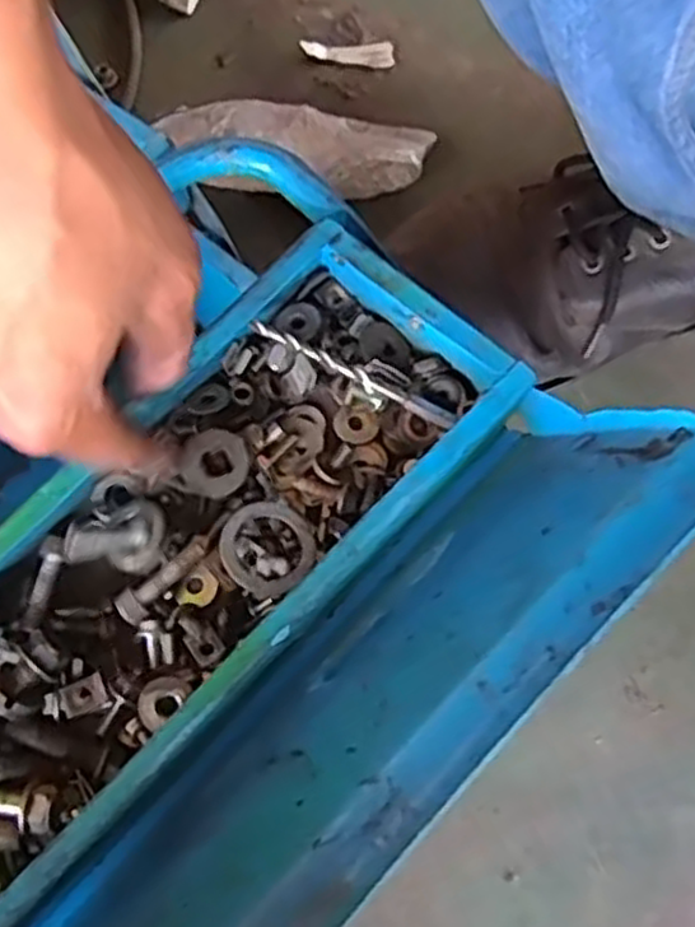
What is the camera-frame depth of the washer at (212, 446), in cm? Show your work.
Edges: (178, 463), (250, 463)
Physical span across the line of sight: about 2.7 cm
Span in the image = 250 - 178 = 72 px
Focal length: about 900 px
Depth = focal length * physical span / span in the image = 900 * 2.7 / 72 = 33.8 cm
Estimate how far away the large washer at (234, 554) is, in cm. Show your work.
Edges: (218, 550), (317, 550)
Physical span across the line of sight: about 3.7 cm
Span in the image = 317 - 218 = 99 px
Depth = focal length * physical span / span in the image = 900 * 3.7 / 99 = 33.6 cm
